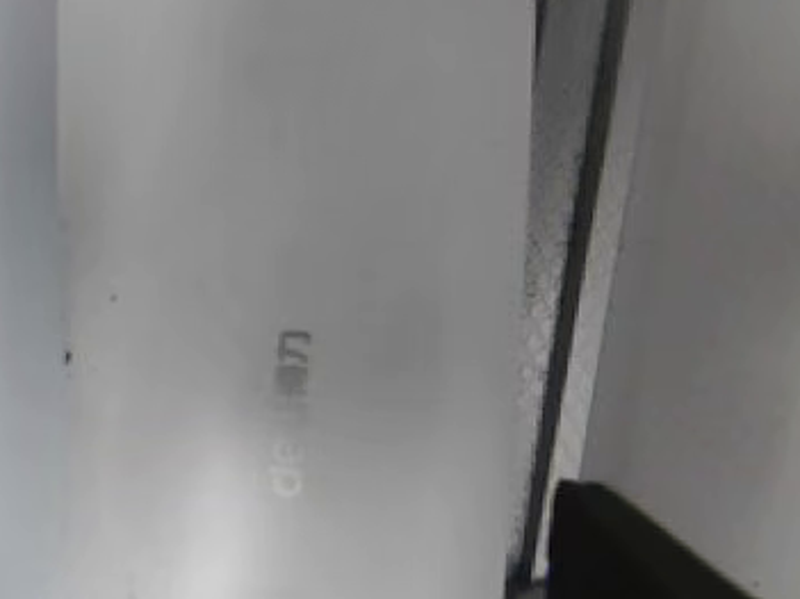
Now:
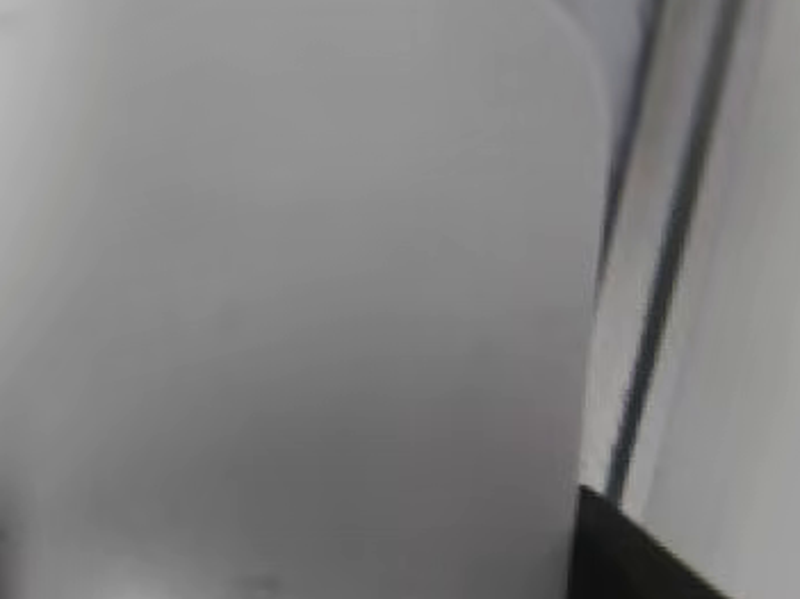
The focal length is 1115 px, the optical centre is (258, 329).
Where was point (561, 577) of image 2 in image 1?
on the gripper
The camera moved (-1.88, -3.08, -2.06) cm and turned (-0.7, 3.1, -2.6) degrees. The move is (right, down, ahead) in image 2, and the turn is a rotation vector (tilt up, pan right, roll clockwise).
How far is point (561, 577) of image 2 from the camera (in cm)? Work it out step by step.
In image 1: it moves with the camera, so can't triangulate
Depth by eye ≈ 10.3 cm
